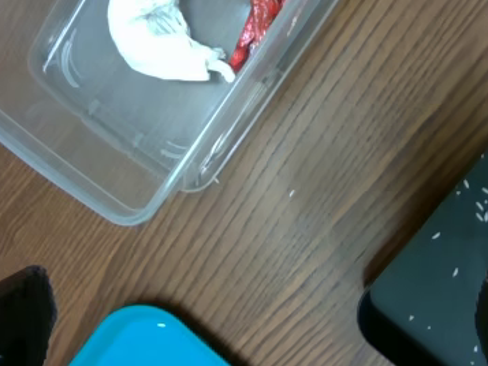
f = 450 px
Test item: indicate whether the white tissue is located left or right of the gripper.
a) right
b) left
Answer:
b
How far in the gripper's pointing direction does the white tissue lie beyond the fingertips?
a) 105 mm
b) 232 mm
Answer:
b
